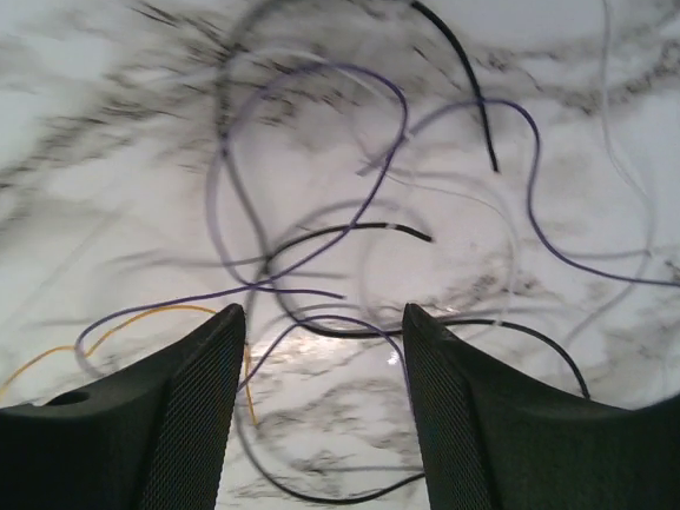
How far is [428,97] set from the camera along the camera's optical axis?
0.192 meters

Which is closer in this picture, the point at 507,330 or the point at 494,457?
the point at 494,457

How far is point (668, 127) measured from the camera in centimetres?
19.8

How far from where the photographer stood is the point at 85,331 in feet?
0.743

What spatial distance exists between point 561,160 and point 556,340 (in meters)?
0.090

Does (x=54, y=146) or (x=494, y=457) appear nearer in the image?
(x=494, y=457)

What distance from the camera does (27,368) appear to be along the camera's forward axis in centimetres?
23.3

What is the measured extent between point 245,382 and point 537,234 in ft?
0.524

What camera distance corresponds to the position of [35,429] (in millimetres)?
44

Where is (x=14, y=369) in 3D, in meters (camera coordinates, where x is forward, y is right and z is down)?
(0.233, -0.168, 0.059)

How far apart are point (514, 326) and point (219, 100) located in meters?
0.172

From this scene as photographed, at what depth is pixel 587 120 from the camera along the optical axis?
0.197m

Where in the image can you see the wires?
(357, 223)

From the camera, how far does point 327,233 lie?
0.211m

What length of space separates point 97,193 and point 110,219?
13 millimetres

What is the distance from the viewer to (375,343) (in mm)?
231

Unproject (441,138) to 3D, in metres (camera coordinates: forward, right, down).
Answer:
(0.198, 0.043, -0.050)

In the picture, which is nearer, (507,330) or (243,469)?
(507,330)
